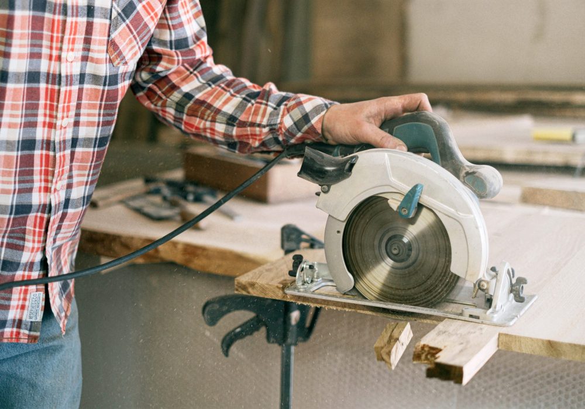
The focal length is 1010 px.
Operator: The circular saw — real length?
(A) 0.16 meters
(B) 0.23 meters
(C) 0.33 meters
Robot: C
Operator: The cut lumber at (x=456, y=350) and the black clamp at (x=266, y=316): which is further from the camera?
(A) the cut lumber
(B) the black clamp
Robot: B
Operator: Would you mind estimating how wide the cut lumber at (x=456, y=350) is?
(A) 0.10 meters
(B) 0.05 meters
(C) 0.21 meters
Robot: A
Operator: Camera distance of the saw base plate?
(A) 1.23 meters
(B) 0.67 meters
(C) 2.25 meters
Robot: A
Operator: Any idea how wide the circular saw is?
(A) 0.58 meters
(B) 0.23 meters
(C) 0.36 meters
(D) 0.93 meters
Robot: B
Operator: Estimate the physical length of the saw base plate from the picture.
(A) 0.49 meters
(B) 0.79 meters
(C) 0.30 meters
Robot: C
